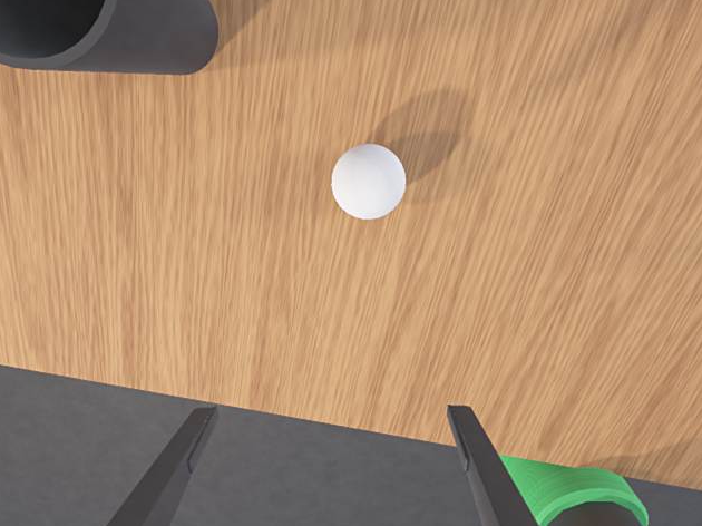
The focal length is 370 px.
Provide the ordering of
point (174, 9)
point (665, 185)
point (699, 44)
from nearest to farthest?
point (174, 9) → point (699, 44) → point (665, 185)

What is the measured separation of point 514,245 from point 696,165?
4.26 inches

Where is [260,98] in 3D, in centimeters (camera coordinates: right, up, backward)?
(-5.0, 9.2, -20.7)

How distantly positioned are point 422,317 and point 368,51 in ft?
0.537

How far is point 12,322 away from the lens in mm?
261

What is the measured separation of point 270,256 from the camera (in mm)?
240

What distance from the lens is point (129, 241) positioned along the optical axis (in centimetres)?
23.8

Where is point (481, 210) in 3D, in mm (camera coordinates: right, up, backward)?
(80, 32, -226)

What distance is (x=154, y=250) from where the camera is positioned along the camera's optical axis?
0.786 feet

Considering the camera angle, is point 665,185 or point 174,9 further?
point 665,185

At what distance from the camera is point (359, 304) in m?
0.250

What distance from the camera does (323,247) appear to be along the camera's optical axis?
0.776 ft

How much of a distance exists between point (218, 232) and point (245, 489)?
64.34 inches

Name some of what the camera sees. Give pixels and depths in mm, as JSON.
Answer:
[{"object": "ball", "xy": [368, 181], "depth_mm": 182}]

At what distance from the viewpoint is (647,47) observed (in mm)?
194

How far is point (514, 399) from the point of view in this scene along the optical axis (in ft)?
0.903

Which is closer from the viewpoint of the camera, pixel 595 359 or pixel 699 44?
pixel 699 44

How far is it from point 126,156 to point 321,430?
137.0 centimetres
